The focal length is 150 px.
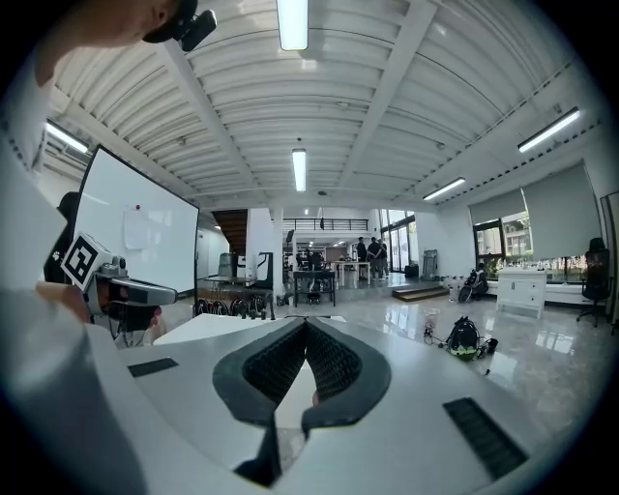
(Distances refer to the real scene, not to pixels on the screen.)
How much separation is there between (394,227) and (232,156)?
6015mm

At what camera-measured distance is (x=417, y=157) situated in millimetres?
2049

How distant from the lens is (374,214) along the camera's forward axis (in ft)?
19.469

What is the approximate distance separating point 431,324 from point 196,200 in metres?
6.317

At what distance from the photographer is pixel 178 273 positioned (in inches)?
45.62

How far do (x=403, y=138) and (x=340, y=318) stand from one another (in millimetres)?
2662

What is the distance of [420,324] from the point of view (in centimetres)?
203.0

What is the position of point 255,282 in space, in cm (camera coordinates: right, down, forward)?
(-155.1, 116.6, 431.6)

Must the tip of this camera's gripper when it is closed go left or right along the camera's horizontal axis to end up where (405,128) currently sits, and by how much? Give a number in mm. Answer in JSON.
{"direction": "right", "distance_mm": 1403}

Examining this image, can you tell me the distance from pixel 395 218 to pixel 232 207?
6.050 meters

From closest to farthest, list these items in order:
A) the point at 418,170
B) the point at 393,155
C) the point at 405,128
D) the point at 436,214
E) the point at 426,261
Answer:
the point at 405,128 → the point at 393,155 → the point at 418,170 → the point at 436,214 → the point at 426,261

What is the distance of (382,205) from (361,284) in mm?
2624

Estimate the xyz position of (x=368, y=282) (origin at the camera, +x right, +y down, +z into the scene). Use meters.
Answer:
(2.160, 1.318, 4.803)

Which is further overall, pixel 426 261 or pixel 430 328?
pixel 426 261

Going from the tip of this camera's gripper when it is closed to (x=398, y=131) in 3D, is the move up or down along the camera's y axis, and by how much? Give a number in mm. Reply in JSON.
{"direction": "up", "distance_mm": 1691}

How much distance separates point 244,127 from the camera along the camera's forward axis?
5.310 feet

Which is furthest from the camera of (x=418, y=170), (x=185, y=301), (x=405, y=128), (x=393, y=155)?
(x=185, y=301)

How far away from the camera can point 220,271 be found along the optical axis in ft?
16.164

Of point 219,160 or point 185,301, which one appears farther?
point 185,301

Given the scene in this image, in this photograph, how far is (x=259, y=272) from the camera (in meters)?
4.342

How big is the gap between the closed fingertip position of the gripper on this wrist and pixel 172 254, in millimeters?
1600

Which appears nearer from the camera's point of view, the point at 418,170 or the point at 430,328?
the point at 430,328

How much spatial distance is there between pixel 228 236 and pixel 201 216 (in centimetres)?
127.6

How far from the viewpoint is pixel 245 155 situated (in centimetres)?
223.7

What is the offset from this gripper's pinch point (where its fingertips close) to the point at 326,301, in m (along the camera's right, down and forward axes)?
(0.576, 1.520, 3.823)

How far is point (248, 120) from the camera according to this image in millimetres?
1506

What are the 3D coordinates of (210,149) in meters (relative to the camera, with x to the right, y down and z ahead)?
(-1.612, -1.616, 1.949)
